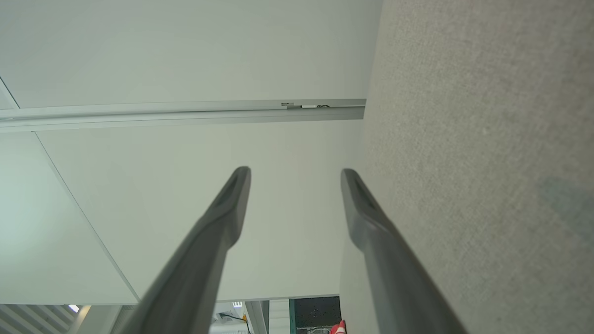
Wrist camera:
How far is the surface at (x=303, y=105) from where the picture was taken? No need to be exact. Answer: Around 70 centimeters.
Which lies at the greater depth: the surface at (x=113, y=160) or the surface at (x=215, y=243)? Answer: The surface at (x=113, y=160).
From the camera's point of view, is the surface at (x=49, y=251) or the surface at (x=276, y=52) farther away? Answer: The surface at (x=49, y=251).
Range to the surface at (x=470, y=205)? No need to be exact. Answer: Around 16 centimeters.
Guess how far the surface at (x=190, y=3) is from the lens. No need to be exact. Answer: Around 54 centimeters.
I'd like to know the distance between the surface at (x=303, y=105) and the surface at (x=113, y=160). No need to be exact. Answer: Around 65 centimeters.
